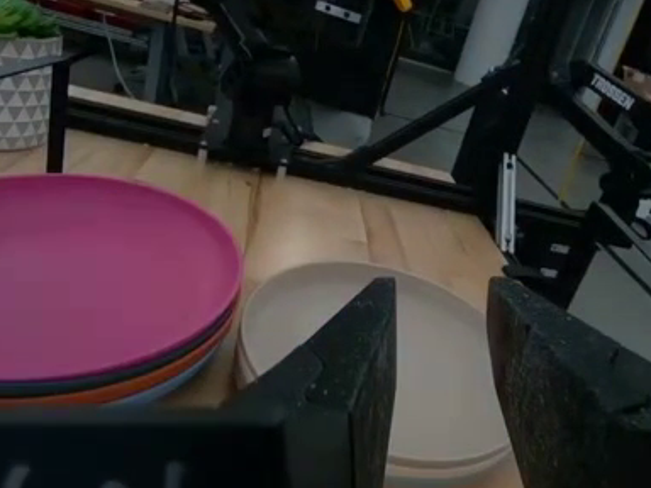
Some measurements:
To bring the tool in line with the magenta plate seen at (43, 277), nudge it left.
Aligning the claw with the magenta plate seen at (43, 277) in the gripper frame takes 0.22 m left and 0.09 m down.
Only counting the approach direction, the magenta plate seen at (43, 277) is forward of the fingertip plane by 0.19 m.
